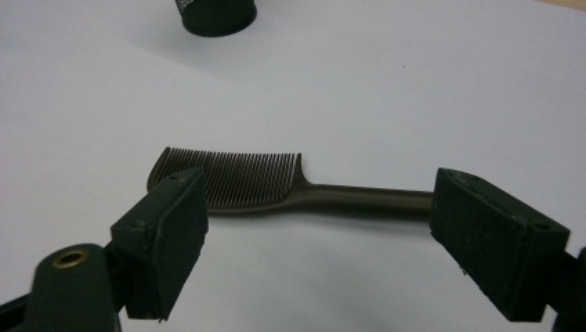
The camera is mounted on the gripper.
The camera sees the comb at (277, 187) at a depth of 19.7 cm.
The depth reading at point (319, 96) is 25.3 cm.
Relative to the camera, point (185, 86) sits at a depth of 27.0 cm.
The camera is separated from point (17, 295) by 17.3 cm.
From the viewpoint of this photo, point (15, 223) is 19.9 cm away.
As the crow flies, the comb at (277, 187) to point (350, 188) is 4.7 cm.
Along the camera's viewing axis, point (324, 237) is 18.3 cm out.
